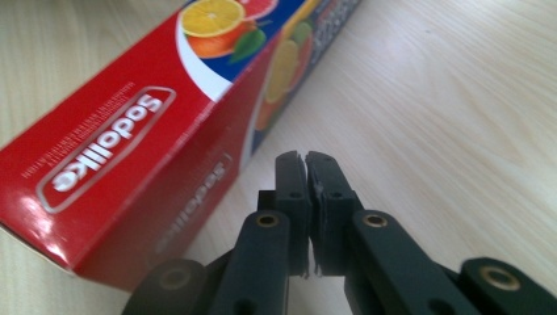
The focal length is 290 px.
(1) Am I right that the surface at (531,34) is closer to the camera than the surface at (432,106), or not?
Solution: No.
(2) How far from the camera would you say the surface at (495,169) is?
Solution: ~14.5cm.
(3) Distance of the surface at (461,121) from the lens?
Solution: ~16.2cm.
(4) What is the depth value of the surface at (403,126)?
Solution: ~16.1cm.
(5) How much distance separates the camera from the surface at (409,171)?
Solution: ~14.5cm.
(6) What's the as-the-crow-flies distance from the surface at (432,106) to the surface at (403,126)?
Solution: ~2.5cm.
(7) Measure the surface at (461,121) to the surface at (495,169), straight line.
Solution: ~3.3cm.
